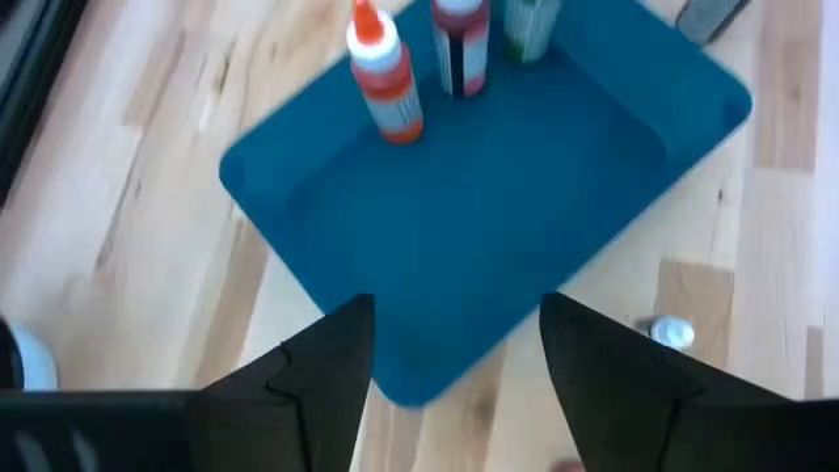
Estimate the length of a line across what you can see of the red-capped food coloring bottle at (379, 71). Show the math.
Physical size: about 3.2 cm
Edge pixels: (356, 77), (411, 65)
Apparent size = sqrt((411 - 356)^2 + (77 - 65)^2) = 56 px
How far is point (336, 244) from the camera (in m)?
0.301
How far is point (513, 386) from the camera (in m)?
0.270
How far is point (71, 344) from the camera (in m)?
0.304
